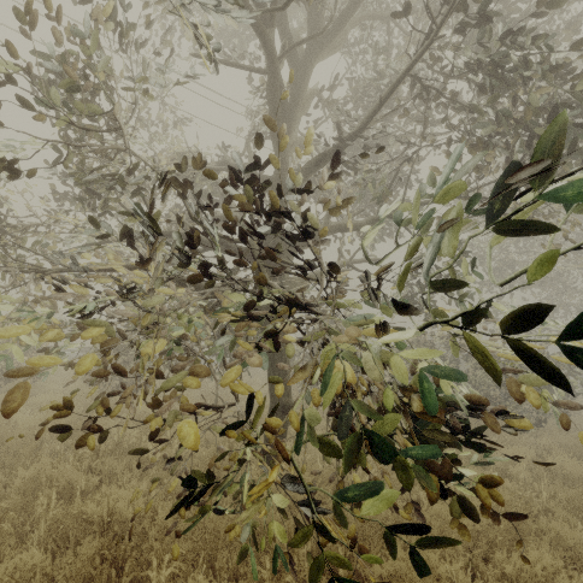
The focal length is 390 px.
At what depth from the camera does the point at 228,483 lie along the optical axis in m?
2.03

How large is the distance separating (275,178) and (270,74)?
69.5 inches

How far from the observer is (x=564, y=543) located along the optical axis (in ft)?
18.6

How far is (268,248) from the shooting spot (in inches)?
101

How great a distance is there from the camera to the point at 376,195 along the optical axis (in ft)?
22.3

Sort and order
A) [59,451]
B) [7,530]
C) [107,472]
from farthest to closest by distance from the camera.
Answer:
[59,451], [107,472], [7,530]

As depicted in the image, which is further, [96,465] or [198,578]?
[96,465]

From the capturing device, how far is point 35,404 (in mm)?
9354

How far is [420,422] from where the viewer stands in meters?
3.01

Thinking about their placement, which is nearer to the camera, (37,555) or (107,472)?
(37,555)

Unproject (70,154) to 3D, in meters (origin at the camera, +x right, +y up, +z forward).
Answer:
(-2.95, 1.82, 4.85)

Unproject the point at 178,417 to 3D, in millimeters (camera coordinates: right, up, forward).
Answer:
(-751, -825, 2499)

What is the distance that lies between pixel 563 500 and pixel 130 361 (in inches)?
429

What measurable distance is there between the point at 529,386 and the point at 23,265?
22.5 feet

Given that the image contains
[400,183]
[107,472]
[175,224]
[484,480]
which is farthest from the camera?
[400,183]

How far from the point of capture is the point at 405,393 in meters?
2.75

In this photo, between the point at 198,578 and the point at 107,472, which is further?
the point at 107,472

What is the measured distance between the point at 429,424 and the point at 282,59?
573 cm

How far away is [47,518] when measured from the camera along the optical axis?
400 centimetres

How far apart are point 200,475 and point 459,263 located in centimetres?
733

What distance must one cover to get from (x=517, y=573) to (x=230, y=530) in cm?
397

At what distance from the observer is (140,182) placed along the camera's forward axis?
14.5ft

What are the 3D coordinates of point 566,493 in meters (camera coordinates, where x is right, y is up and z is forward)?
(4.42, -3.26, 6.73)
